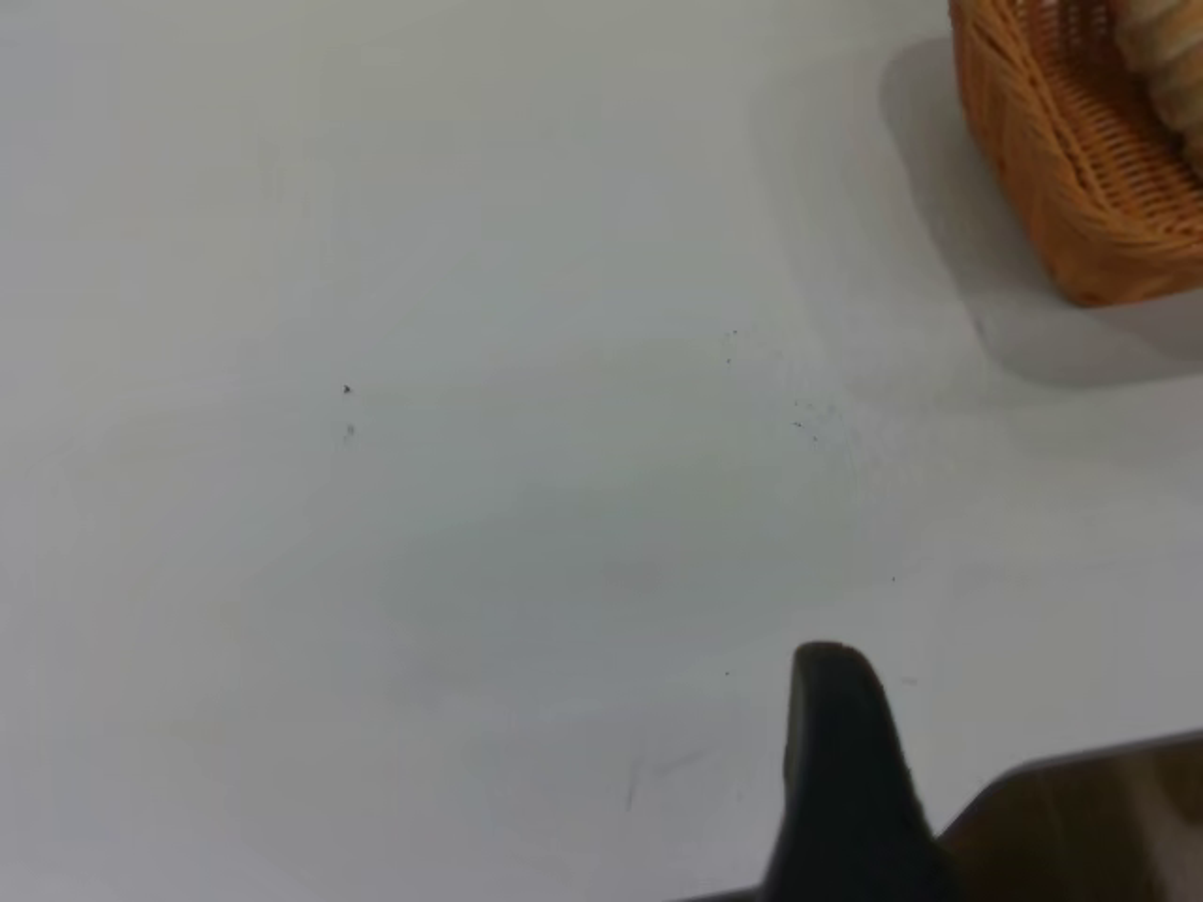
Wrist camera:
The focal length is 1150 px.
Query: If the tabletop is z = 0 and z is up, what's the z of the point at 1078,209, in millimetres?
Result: ~94 mm
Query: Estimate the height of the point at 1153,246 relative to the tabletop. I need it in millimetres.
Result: ~94 mm
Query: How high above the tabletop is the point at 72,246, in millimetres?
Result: ~0 mm
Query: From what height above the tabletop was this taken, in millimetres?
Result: ~425 mm
